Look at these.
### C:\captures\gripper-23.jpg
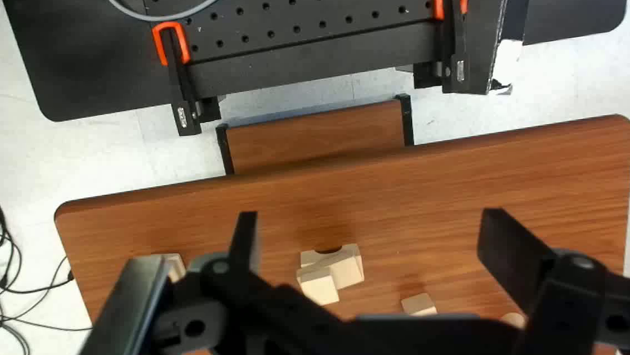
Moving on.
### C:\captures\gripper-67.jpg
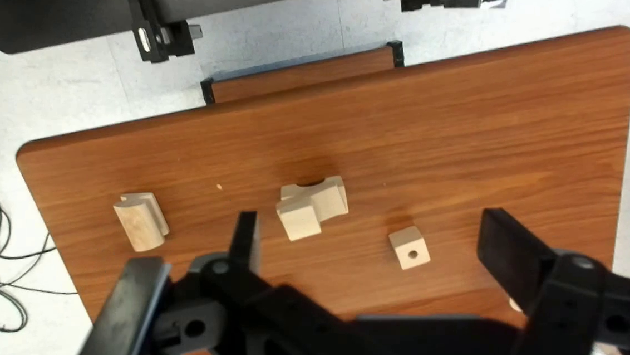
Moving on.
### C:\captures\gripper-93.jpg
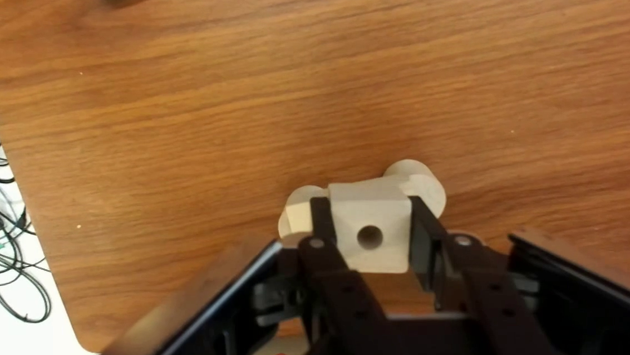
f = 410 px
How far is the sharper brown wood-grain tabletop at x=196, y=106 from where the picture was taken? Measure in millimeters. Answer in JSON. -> {"result_mm": 230}
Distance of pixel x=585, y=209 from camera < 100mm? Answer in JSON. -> {"result": false}
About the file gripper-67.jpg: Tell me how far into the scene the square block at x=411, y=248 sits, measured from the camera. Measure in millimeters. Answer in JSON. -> {"result_mm": 423}
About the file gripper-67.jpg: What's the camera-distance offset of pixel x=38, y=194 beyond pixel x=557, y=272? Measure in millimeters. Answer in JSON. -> {"result_mm": 302}
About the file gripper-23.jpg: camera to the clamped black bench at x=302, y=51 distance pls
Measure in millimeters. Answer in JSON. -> {"result_mm": 412}
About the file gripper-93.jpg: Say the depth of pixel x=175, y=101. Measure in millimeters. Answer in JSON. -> {"result_mm": 231}
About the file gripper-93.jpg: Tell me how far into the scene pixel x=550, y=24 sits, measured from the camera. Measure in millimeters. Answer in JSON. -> {"result_mm": 203}
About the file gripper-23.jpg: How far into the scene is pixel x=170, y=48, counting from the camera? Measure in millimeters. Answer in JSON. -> {"result_mm": 392}
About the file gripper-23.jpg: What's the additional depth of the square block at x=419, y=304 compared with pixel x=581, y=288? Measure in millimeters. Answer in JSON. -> {"result_mm": 353}
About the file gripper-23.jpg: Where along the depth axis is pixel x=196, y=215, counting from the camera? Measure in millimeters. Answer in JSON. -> {"result_mm": 428}
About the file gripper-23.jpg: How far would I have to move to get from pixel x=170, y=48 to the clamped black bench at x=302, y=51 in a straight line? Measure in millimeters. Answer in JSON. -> {"result_mm": 129}
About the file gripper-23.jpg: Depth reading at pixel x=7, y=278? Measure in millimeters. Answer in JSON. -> {"result_mm": 1259}
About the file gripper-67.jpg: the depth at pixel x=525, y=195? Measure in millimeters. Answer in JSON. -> {"result_mm": 431}
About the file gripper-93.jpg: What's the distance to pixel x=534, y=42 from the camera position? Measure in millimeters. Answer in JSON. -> {"result_mm": 205}
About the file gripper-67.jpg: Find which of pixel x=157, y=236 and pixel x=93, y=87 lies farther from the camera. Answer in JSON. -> {"result": "pixel x=93, y=87"}
